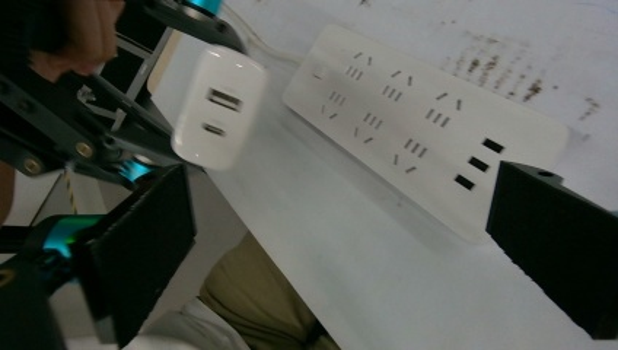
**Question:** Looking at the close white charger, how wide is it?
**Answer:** 1.1 in

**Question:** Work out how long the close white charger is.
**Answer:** 1.8 in

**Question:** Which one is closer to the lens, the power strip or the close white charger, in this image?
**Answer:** the close white charger

